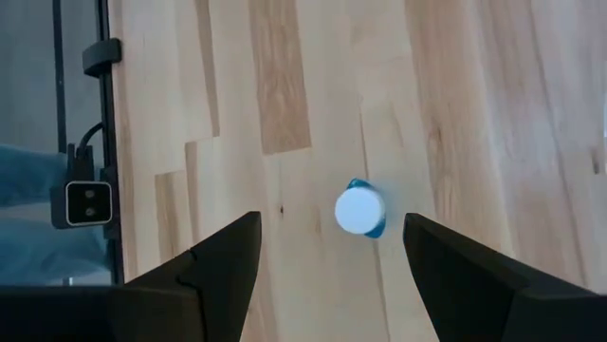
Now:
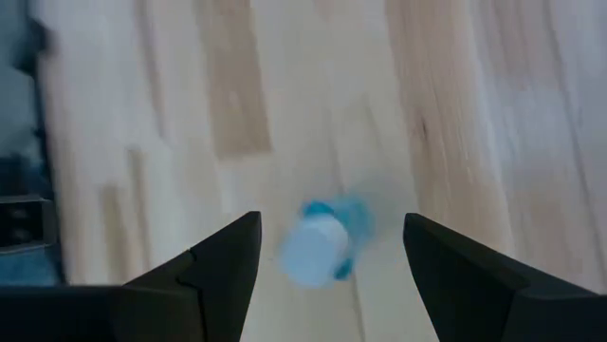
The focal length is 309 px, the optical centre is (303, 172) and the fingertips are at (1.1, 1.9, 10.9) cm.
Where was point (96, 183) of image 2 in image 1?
[154, 173]
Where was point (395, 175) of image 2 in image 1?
[414, 171]
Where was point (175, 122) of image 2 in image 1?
[228, 120]
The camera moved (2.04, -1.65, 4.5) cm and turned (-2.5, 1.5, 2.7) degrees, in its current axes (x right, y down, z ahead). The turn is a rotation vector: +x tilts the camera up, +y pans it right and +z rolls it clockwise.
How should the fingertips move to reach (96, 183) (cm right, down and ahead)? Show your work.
Match in image 1: (154, 173)
Lens distortion: small
Corrected for the turn = (154, 173) rotated by (2.5, -1.5, -2.7) degrees = (144, 167)
Parallax in x = 144 - 96 = 48 px
Pixels from centre = 144 - 303 = -159 px
Depth = (focal length * move right - pixels from centre * move ahead) / parallax = (309 * 2.04 - (-159) * 4.5) / 48 = (630.36 - (-715.5)) / 48 = 1345.86 / 48 = 28.0 cm
Right of the camera: about -19.0 cm
Down from the camera: about 1.1 cm
From the fingertips = (right, down, depth) - fingertips = (-19.0, 1.1, 28.0) - (1.1, 1.9, 10.9) = (-20.1, -0.8, 17.1) cm
Between the fingers? no
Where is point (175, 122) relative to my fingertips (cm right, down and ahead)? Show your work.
Match in image 1: (228, 120)
Lens distortion: small
Corrected for the turn = (228, 120) rotated by (2.5, -1.5, -2.7) degrees = (216, 109)
Parallax in x = 216 - 175 = 41 px
Pixels from centre = 216 - 303 = -87 px
Depth = (focal length * move right - pixels from centre * move ahead) / parallax = (309 * 2.04 - (-87) * 4.5) / 41 = (630.36 - (-391.5)) / 41 = 1021.86 / 41 = 24.9 cm
Right of the camera = (x - centre x) * depth / focal length = (175 - 303) * 24.9 / 309 = -10.3 cm
Down from the camera = (y - centre y) * depth / focal length = (122 - 172) * 24.9 / 309 = -4.0 cm
From the fingertips = (right, down, depth) - fingertips = (-10.3, -4.0, 24.9) - (1.1, 1.9, 10.9) = (-11.4, -5.9, 14.0) cm
Between the fingers? no
